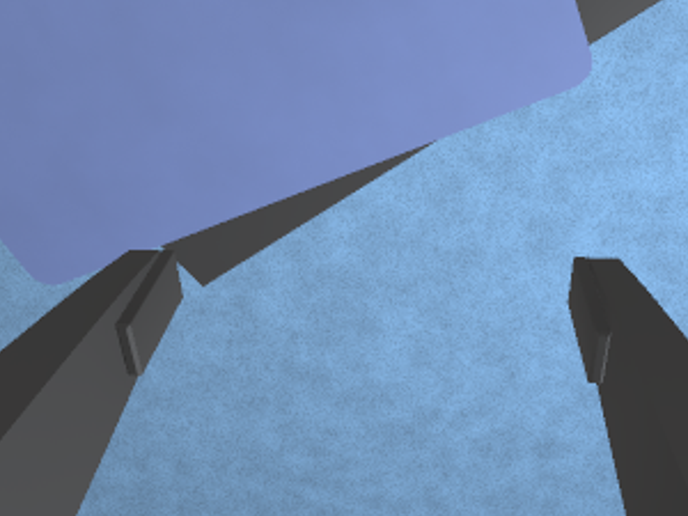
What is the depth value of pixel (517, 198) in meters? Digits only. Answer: 1.27
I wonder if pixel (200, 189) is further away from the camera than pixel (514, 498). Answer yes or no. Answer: no
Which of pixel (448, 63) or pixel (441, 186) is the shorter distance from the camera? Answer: pixel (448, 63)
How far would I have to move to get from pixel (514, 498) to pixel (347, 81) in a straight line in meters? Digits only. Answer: 1.52
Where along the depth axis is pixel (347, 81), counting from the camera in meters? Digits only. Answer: 0.42
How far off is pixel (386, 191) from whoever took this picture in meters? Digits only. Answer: 1.29
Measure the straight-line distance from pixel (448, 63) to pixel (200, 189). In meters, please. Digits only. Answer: 0.18
